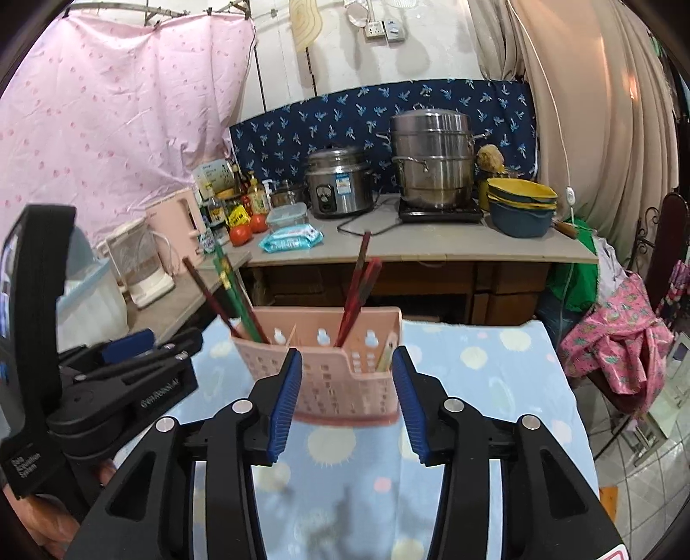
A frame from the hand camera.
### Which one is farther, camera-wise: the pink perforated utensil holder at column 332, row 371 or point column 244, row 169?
Point column 244, row 169.

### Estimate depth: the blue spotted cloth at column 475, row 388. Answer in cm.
33.3 centimeters.

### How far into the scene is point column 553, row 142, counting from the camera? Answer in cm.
69.8 centimeters.

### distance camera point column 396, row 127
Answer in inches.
29.0 inches.

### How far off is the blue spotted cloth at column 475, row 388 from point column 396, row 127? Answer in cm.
77.7 centimeters.

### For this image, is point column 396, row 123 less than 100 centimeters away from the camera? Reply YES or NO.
YES.

